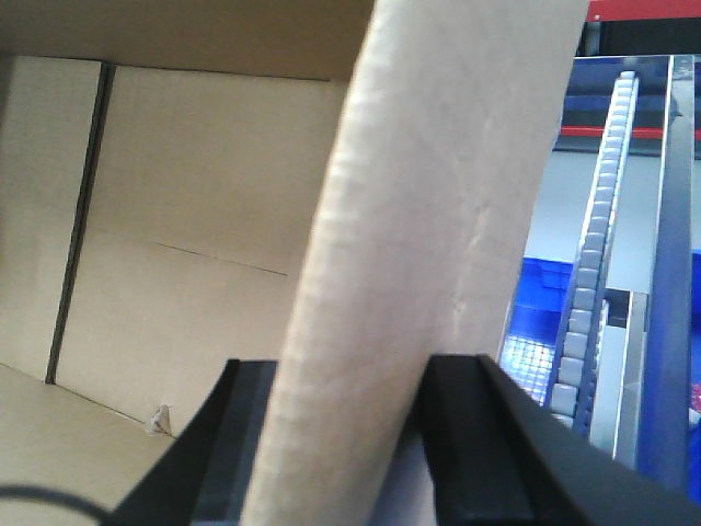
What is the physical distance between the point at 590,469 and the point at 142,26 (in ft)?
1.141

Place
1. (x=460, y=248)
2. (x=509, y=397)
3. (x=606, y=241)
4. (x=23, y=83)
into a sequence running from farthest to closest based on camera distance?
(x=606, y=241), (x=23, y=83), (x=460, y=248), (x=509, y=397)

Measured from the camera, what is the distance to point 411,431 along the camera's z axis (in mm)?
102

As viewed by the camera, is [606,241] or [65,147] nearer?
[65,147]

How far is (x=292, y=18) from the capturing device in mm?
269

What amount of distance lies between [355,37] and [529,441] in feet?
0.820

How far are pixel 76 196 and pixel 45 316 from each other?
0.329 ft

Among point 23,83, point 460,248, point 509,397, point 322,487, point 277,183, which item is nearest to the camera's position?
point 322,487

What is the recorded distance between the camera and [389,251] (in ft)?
0.245

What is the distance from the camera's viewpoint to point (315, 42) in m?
0.292

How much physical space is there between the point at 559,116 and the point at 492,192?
0.081m

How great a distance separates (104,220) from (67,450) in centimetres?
17.3

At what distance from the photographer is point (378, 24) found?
0.233ft

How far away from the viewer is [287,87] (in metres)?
0.361

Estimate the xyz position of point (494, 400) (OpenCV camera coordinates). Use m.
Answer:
(0.025, 0.026, 0.092)

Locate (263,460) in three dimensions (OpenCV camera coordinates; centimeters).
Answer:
(-1.0, 2.6, 6.5)

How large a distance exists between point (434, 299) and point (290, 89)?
28.8cm

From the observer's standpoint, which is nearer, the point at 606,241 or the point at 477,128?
the point at 477,128

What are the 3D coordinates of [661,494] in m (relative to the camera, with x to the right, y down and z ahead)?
(0.038, 0.030, 0.066)

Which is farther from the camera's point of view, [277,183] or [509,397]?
[277,183]

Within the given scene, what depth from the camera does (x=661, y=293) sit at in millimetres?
555

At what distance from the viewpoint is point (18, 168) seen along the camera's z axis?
0.465m

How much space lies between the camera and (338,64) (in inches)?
12.64
